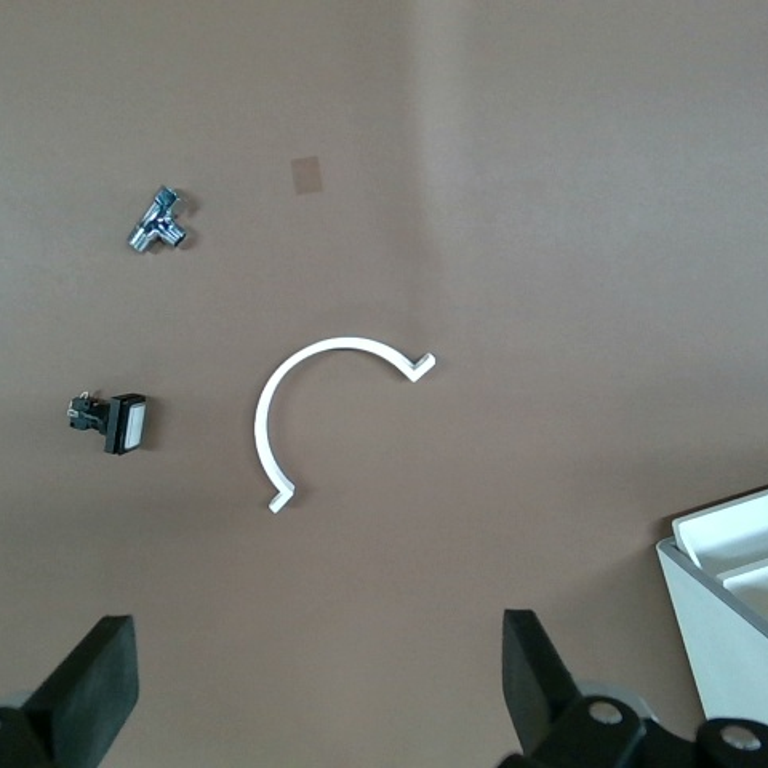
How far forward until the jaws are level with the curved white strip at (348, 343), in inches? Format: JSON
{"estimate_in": 15.4}
